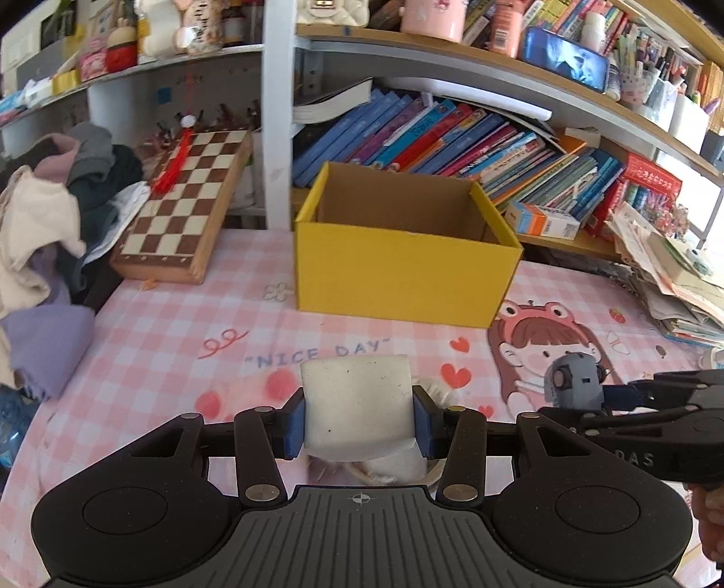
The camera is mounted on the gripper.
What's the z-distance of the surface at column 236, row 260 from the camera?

About 46.3 centimetres.

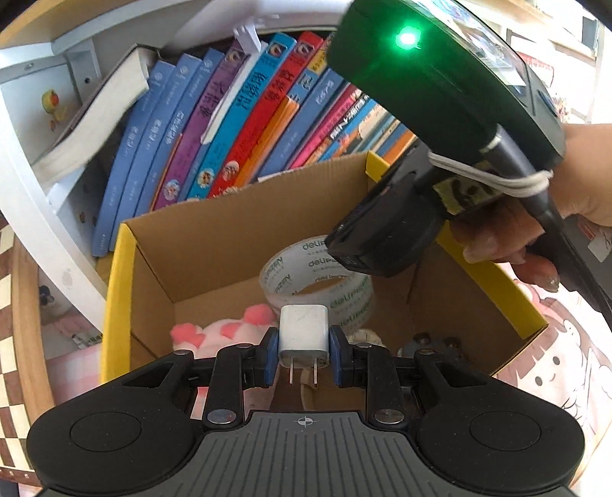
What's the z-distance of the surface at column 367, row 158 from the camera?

About 25.3 centimetres.

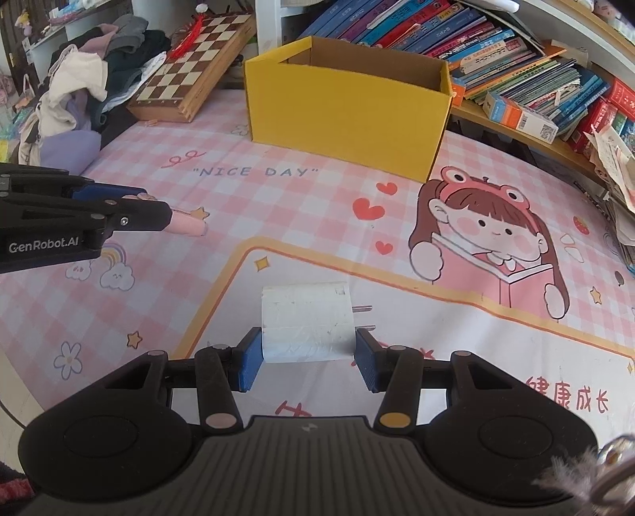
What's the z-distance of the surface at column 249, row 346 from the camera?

About 11.7 centimetres.

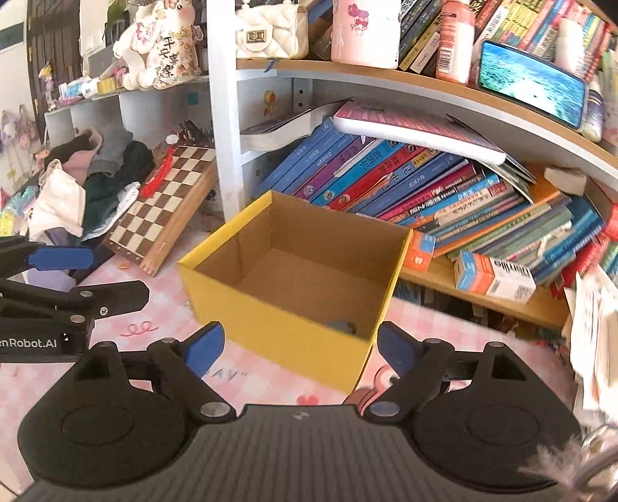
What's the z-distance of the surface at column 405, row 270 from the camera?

About 43.8 centimetres.

